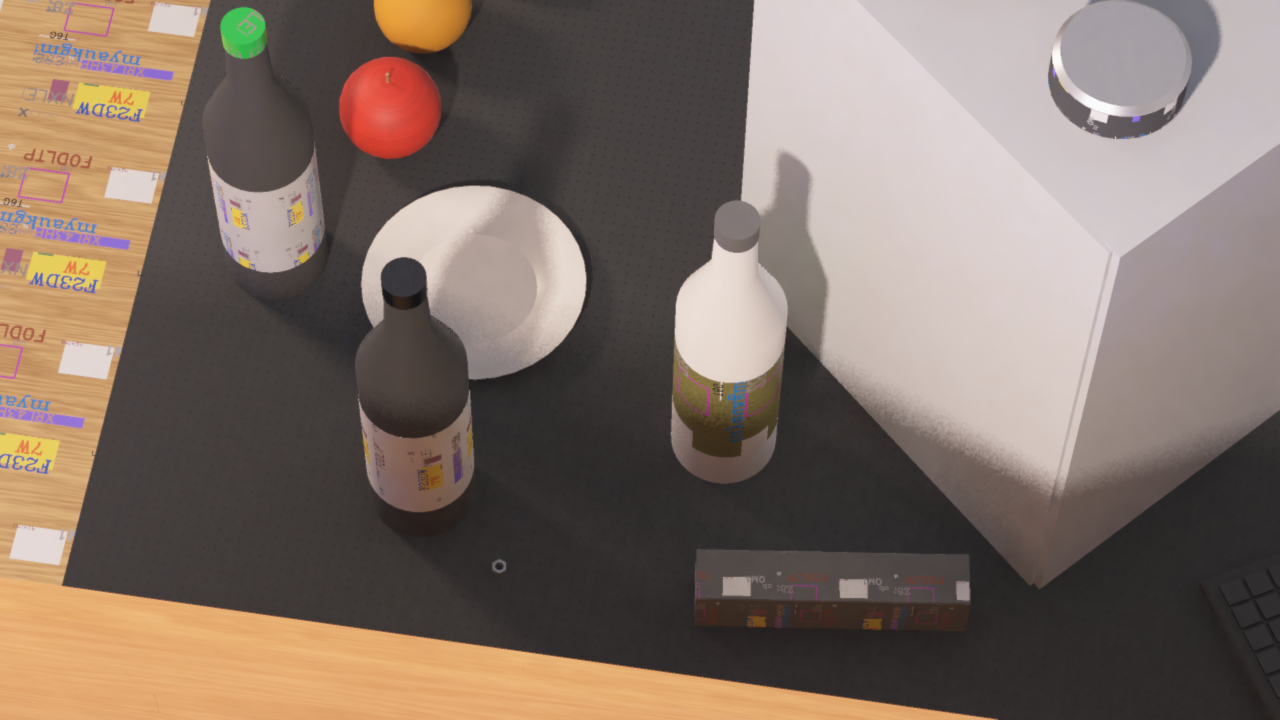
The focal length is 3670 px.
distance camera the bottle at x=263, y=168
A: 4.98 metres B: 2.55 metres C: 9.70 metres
B
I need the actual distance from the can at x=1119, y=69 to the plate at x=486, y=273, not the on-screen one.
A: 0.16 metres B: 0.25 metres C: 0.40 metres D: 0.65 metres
D
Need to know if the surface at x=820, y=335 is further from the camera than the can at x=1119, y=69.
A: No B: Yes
B
